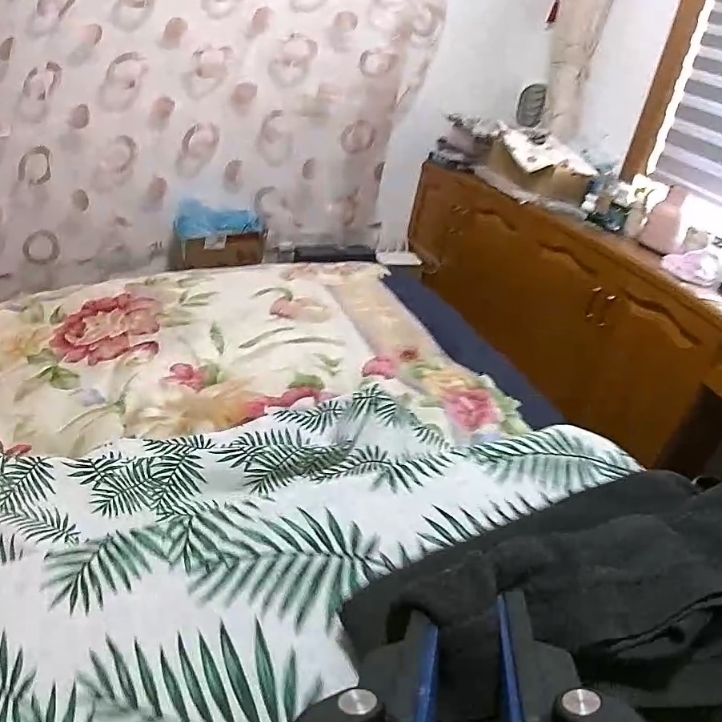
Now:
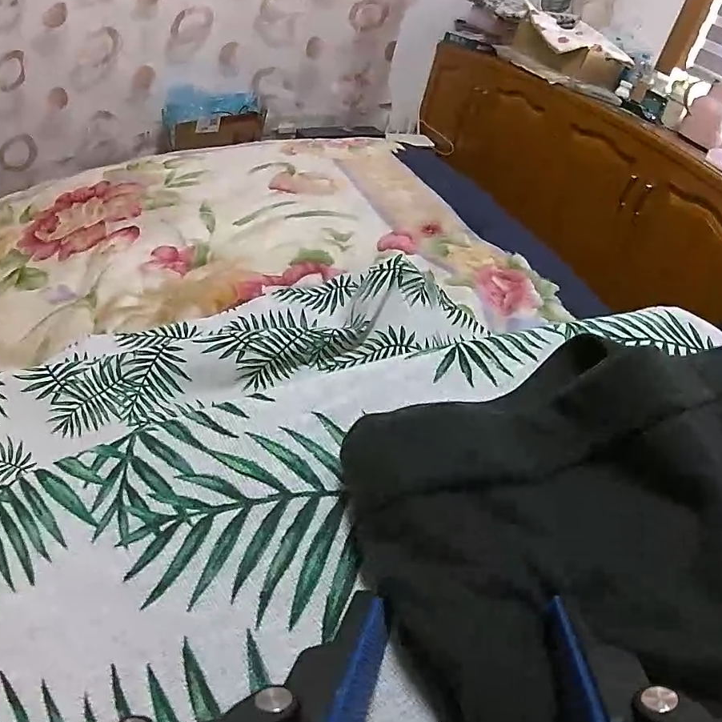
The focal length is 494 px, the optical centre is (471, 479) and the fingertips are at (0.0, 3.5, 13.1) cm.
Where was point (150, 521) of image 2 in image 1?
[204, 562]
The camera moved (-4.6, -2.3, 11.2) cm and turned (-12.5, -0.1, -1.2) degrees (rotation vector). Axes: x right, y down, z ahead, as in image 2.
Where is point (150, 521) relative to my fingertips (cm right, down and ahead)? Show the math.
In image 1: (204, 562)
Lens distortion: too large to triangulate
Estimated depth ≈ 12.5 cm
Right of the camera ≈ -9.6 cm
Down from the camera ≈ 1.3 cm
Offset = (right, down, depth) − fingertips = (-9.6, 1.3, 12.5) − (0.0, 3.5, 13.1) = (-9.6, -2.2, -0.6) cm
If I closed now, would that point be between the fingertips? no
